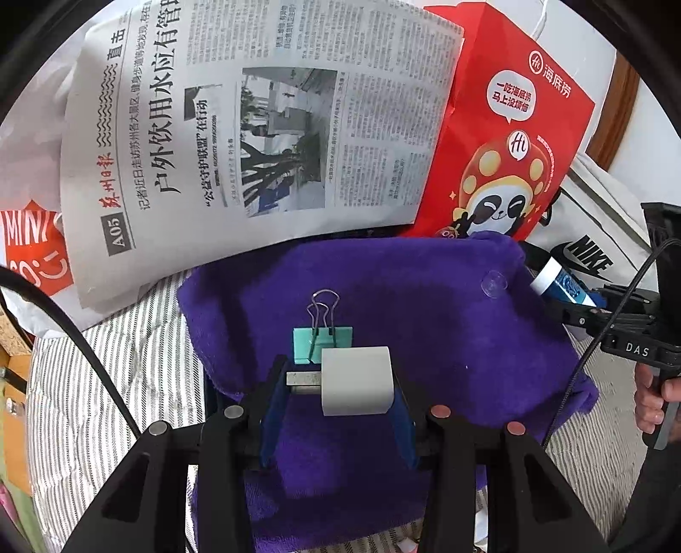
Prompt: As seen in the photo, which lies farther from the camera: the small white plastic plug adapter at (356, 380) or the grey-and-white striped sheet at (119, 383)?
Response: grey-and-white striped sheet

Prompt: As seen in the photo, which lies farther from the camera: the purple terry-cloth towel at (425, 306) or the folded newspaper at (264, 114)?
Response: purple terry-cloth towel

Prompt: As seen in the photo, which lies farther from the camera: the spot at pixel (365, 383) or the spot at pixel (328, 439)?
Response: spot at pixel (328, 439)

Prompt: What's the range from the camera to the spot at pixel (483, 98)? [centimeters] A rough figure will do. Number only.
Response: 14

